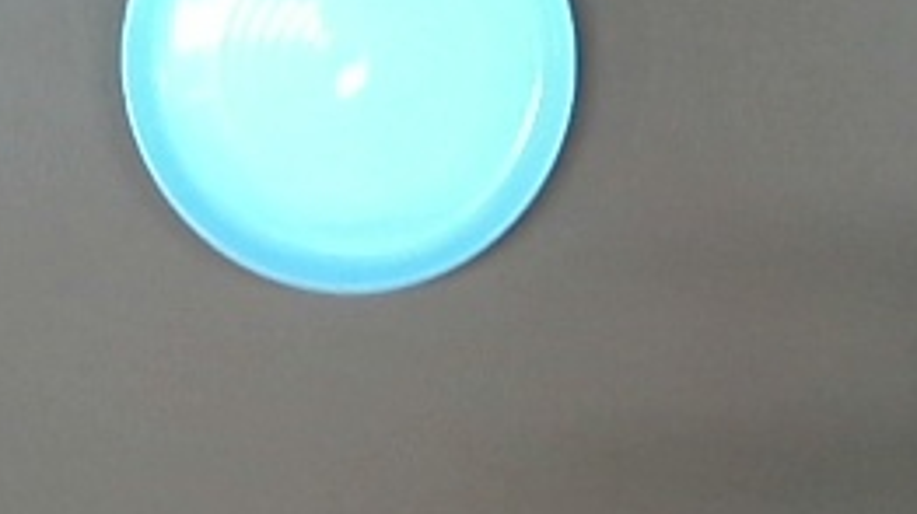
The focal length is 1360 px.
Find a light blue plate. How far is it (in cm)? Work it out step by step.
Position in the image: (351, 15)
Edge pixels: (124, 59), (575, 59)
Apparent size = 575 - 124 = 451 px
True size ≈ 18.5 cm
Depth = focal length · true size / apparent size = 1360 · 18.5 / 451 = 55.8 cm
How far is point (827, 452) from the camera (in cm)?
59.5
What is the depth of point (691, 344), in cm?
58.8
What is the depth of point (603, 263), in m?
0.58
